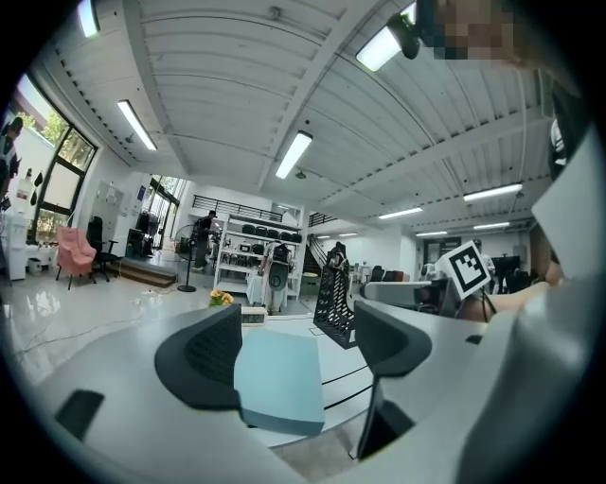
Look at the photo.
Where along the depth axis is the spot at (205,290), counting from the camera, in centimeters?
Roughly 282.7 cm
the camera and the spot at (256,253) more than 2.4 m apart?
Yes
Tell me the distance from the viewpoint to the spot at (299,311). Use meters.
Roughly 2.679 m
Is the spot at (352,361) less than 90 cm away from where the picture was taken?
Yes
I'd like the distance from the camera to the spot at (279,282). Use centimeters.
Roughly 225.4 cm
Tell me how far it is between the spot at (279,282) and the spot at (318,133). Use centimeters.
Roughly 237.5 cm
